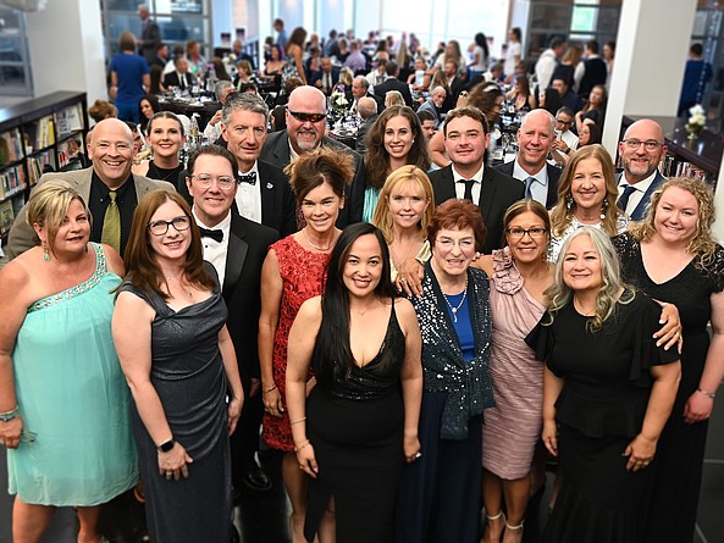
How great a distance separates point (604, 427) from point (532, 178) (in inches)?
74.1

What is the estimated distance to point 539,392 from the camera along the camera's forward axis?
308 centimetres

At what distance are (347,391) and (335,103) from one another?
6.19 metres

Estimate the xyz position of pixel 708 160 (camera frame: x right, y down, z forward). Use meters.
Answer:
(3.50, -1.12, 7.27)

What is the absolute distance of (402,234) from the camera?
133 inches

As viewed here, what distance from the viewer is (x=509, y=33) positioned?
18.9 meters

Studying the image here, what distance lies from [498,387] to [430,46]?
2462cm

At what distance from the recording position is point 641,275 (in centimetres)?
304

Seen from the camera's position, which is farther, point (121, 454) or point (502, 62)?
point (502, 62)

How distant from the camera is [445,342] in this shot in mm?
2901

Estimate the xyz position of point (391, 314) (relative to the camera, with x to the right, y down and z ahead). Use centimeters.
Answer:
(11, 17, 279)

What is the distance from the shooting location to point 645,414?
2.89 metres

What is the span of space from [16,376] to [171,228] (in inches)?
33.9

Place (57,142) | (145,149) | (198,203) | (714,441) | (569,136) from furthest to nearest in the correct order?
(57,142), (569,136), (145,149), (714,441), (198,203)

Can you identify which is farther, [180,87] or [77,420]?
[180,87]

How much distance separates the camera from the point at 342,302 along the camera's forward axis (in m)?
2.77

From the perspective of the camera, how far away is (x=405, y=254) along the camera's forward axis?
334cm

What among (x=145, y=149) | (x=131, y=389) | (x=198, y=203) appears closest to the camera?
(x=131, y=389)

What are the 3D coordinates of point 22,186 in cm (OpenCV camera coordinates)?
(-394, -99, 836)

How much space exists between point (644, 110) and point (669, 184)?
24.9 ft

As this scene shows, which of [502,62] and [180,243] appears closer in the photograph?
[180,243]

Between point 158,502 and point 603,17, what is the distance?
17.8m

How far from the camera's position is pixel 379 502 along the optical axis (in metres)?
2.94
